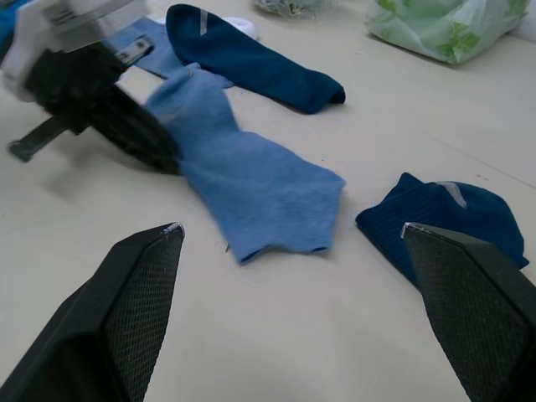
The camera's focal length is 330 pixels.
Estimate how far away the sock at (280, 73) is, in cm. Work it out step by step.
Real size ~ 20.6 cm
Opposite edges: (166, 25), (345, 100)
Apparent size = sqrt((345 - 166)**2 + (100 - 25)**2) = 194 px
Depth = focal length * real size / apparent size = 330 * 20.6 / 194 = 35.0 cm
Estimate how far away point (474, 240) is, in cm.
7.9
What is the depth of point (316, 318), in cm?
18.4
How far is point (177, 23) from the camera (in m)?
0.355
